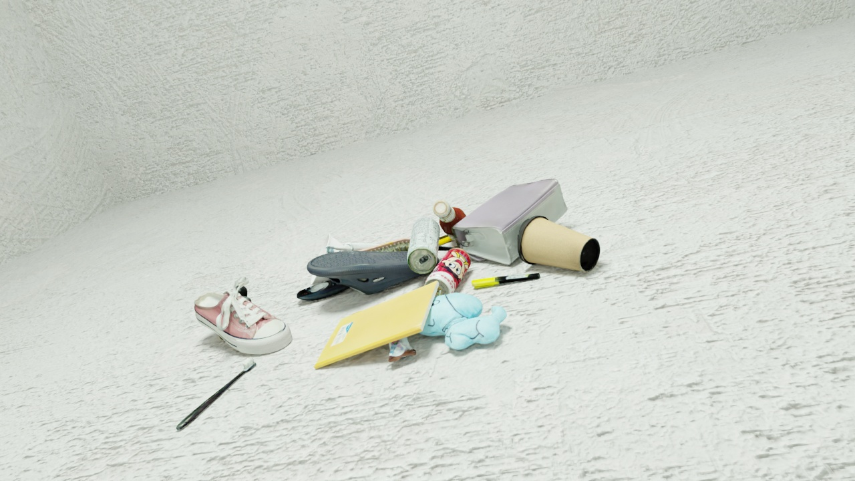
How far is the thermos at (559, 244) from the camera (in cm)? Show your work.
Opposite edges: (521, 234), (596, 264)
Real span parallel to the image plane ≈ 14.4 cm
Span in the image = √((596 - 521)² + (264 - 234)²) = 81 px
Focal length ≈ 610 px
Depth = focal length × real span / span in the image = 610 × 14.4 / 81 = 108.4 cm
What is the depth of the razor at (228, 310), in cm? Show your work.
Opposite edges: (245, 286), (221, 329)
Real span parallel to the image plane ≈ 10.3 cm
Span in the image = √((245 - 221)² + (329 - 286)²) = 49 px
Depth = focal length × real span / span in the image = 610 × 10.3 / 49 = 128.2 cm
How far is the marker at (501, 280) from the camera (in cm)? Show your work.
Opposite edges: (472, 284), (540, 274)
Real span parallel to the image plane ≈ 12.4 cm
Span in the image = √((540 - 472)² + (284 - 274)²) = 69 px
Depth = focal length × real span / span in the image = 610 × 12.4 / 69 = 109.6 cm
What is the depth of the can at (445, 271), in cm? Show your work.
Opposite edges: (467, 253), (436, 294)
Real span parallel to the image plane ≈ 9.5 cm
Span in the image = √((467 - 436)² + (294 - 253)²) = 51 px
Depth = focal length × real span / span in the image = 610 × 9.5 / 51 = 113.6 cm
